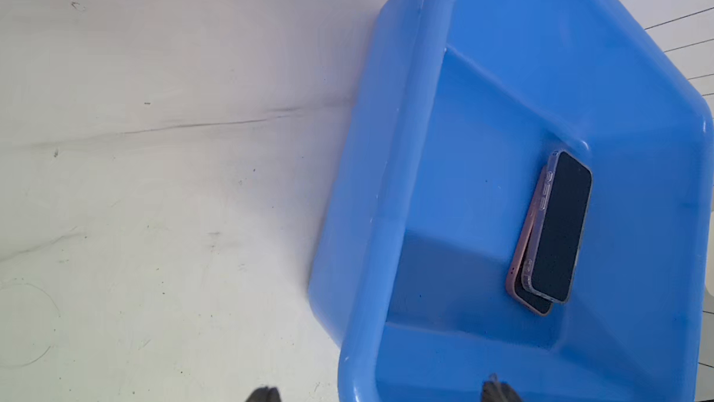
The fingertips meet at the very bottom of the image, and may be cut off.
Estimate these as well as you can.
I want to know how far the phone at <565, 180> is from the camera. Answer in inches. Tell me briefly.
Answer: I'd estimate 17.5 inches.
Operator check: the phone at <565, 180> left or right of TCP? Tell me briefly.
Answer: right
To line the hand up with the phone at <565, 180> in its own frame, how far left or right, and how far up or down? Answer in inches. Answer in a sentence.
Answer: The gripper should go 8.7 inches to the right and 4.7 inches down.
